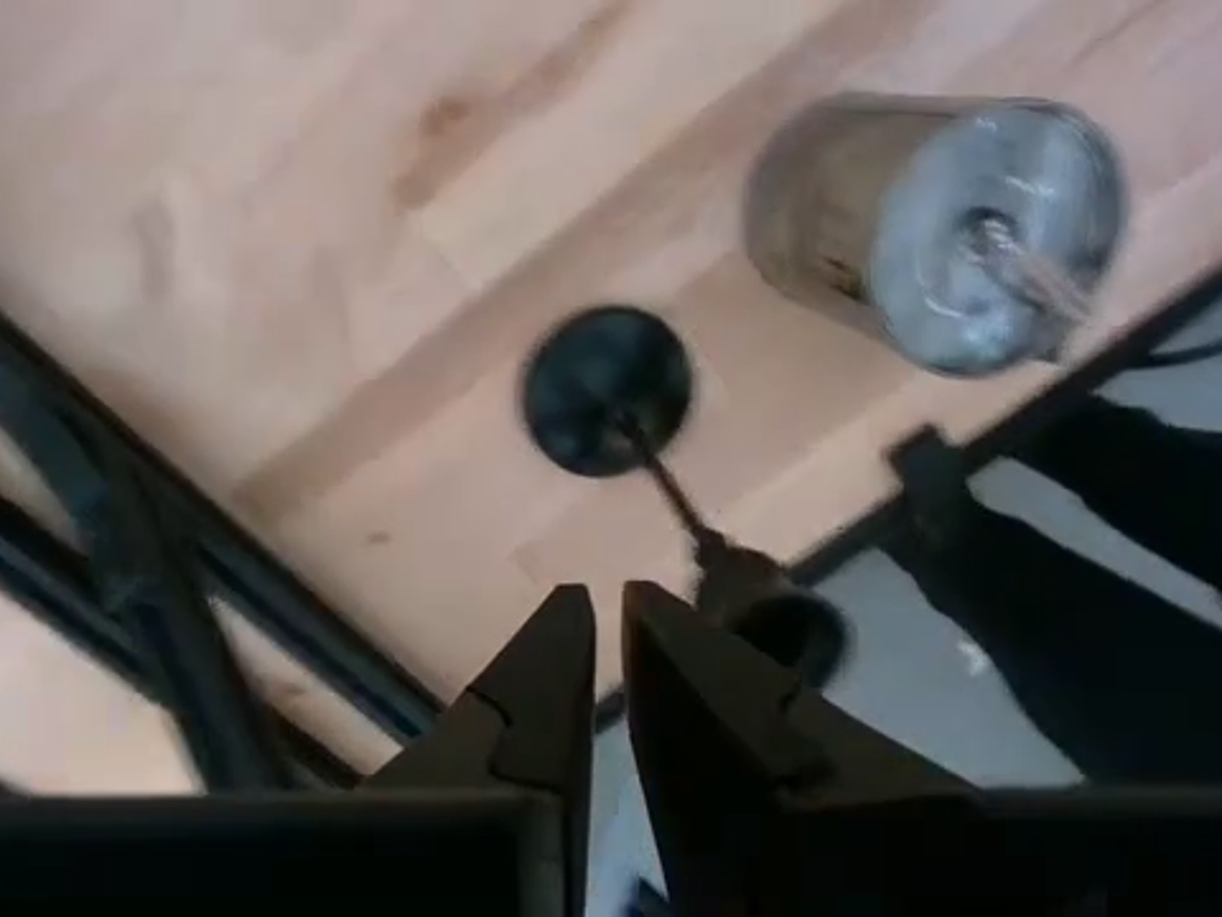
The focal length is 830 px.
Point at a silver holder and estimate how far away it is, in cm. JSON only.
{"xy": [945, 207], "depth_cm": 21.6}
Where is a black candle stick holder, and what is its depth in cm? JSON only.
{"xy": [612, 398], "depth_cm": 32.2}
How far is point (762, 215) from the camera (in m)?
0.288
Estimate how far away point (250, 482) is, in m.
0.317
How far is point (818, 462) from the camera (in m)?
0.350
